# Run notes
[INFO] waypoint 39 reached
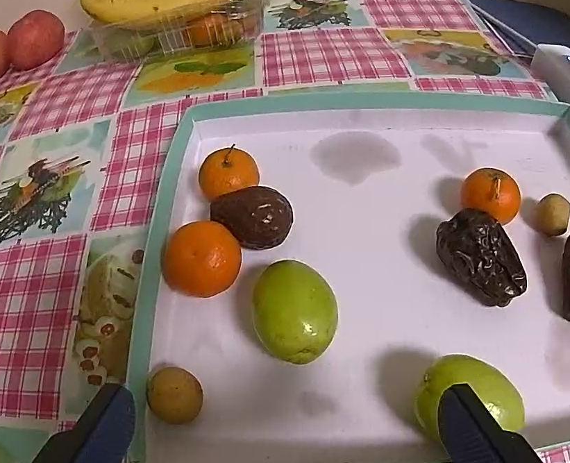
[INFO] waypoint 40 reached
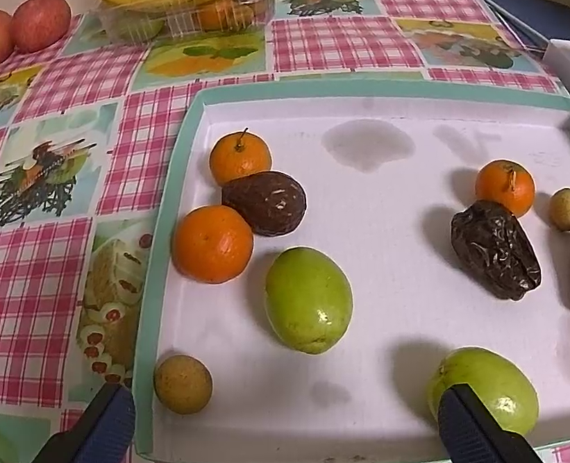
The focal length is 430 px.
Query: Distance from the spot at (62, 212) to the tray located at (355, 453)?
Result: Looks like 236 millimeters.
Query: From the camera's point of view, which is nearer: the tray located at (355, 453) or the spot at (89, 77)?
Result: It looks like the tray located at (355, 453) is nearer.
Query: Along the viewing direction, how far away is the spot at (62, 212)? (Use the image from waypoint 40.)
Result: About 263 millimeters from the camera.
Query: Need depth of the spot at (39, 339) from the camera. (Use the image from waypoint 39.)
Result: Maybe 218 millimeters.
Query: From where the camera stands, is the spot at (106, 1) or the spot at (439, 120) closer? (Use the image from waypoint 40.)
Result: The spot at (439, 120), it seems.
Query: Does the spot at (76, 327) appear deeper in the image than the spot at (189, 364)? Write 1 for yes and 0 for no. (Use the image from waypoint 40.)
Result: 1
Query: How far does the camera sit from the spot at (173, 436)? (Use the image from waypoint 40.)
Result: Depth: 175 millimeters.
